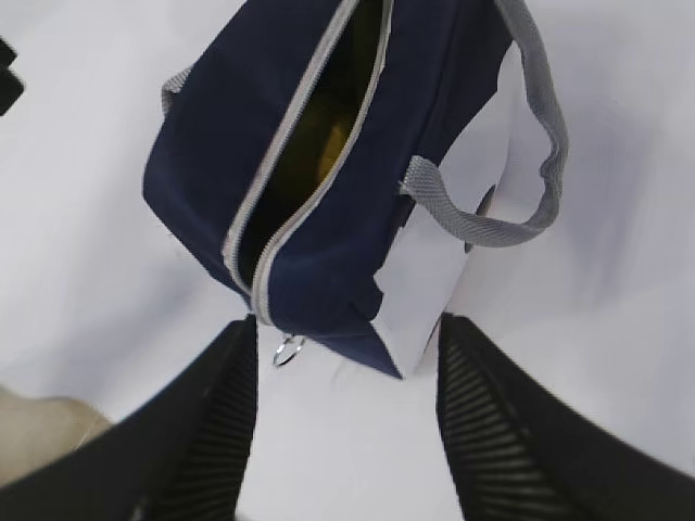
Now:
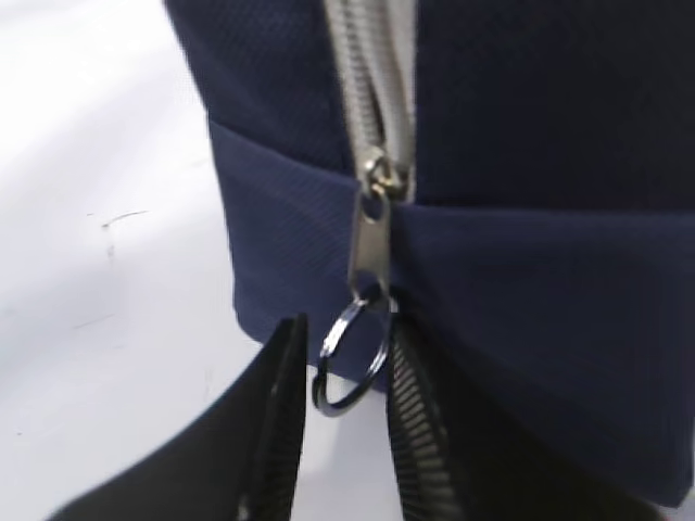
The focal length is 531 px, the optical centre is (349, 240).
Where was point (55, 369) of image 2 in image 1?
[170, 325]
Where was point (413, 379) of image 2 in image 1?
on the gripper
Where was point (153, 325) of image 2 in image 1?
[209, 303]
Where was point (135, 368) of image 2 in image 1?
[205, 325]
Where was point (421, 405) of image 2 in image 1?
on the gripper
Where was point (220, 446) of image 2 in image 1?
on the gripper
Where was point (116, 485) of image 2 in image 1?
on the gripper
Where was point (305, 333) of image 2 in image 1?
on the gripper
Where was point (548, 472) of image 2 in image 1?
on the gripper
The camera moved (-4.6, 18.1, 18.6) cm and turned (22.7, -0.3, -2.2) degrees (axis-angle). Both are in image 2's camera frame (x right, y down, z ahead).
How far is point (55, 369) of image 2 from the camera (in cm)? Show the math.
Match in image 1: (170, 325)
Lens distortion: small
Without the rotation = (170, 325) rotated by (-22.7, 0.3, 2.2) degrees = (137, 560)
Disparity in y = 560 - 369 = 191 px
Pixels from centre = 560 - 240 = 320 px
Depth = (focal length * move down - pixels from centre * move ahead) / disparity = (531 * 18.1 - 320 * 18.6) / 191 = (9611.1 - 5952) / 191 = 3659.1 / 191 = 19.2 cm
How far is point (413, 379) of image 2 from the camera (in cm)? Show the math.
Match in image 1: it moves with the camera, so can't triangulate
Depth by eye ~ 9.1 cm
